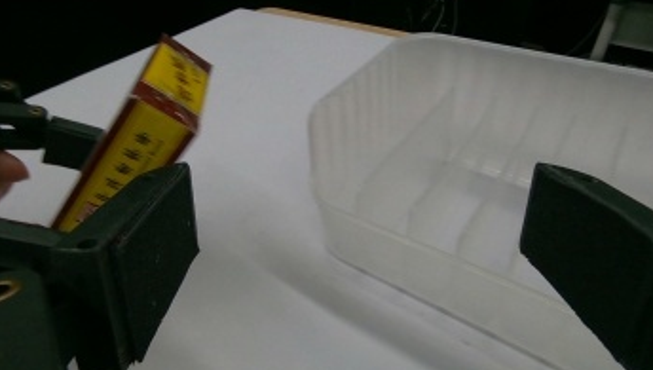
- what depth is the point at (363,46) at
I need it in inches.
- roughly 19.3 inches
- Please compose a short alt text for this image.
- Dark gripper jaws in front of a yellow box and a clear, empty container on a white surface.
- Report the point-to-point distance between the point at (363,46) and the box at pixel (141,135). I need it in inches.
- roughly 16.0 inches
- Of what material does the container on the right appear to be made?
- Translucent plastic
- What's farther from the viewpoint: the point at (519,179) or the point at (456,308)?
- the point at (519,179)
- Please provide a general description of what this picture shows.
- A yellow and dark red box is held at an angle on the left, near an empty translucent container on a white surface, with dark gripper jaws in the foreground.
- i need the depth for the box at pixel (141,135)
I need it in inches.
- roughly 5.1 inches
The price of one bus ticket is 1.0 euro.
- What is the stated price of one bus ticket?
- The stated price of one bus ticket is 1.0 euro.
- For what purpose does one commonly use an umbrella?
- An umbrella is commonly used to stay dry in the rain.
